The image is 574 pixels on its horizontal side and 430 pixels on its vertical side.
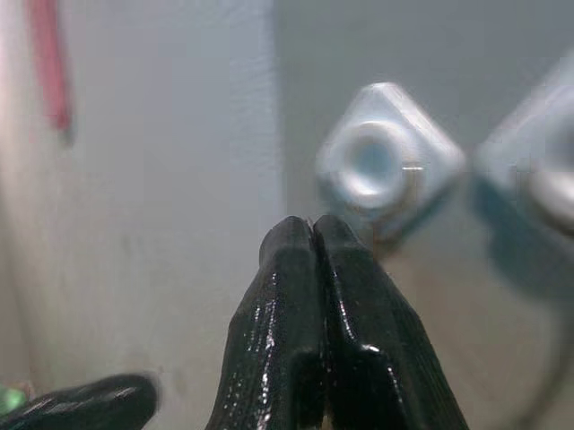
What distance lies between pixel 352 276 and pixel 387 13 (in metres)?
0.086

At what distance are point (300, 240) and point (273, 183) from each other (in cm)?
9.8

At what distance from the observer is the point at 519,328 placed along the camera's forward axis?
9.7 centimetres

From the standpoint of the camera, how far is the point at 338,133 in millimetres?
128

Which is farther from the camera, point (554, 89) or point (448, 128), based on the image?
point (448, 128)

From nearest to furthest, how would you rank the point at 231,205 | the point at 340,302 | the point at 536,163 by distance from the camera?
the point at 340,302 → the point at 536,163 → the point at 231,205

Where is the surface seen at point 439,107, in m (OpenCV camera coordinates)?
(0.043, -0.029, 0.102)

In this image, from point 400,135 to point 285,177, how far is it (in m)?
0.067

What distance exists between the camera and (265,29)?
0.164 m

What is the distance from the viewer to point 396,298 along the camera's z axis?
0.217ft

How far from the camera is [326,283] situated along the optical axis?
0.230 feet

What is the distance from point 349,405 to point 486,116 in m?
0.078

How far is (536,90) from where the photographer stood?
0.274 feet

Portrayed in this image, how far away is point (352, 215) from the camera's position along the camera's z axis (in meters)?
0.133

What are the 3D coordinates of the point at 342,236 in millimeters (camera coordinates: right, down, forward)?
(12, 6, 83)

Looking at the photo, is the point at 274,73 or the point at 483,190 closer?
the point at 483,190

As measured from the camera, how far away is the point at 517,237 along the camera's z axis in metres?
0.094

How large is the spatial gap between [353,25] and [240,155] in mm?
94

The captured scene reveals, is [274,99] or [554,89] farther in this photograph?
[274,99]

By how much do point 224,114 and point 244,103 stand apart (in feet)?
0.066

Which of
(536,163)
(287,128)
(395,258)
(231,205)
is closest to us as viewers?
(536,163)

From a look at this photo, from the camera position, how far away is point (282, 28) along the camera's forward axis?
153 mm

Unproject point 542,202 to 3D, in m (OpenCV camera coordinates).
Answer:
(0.061, -0.002, 0.087)
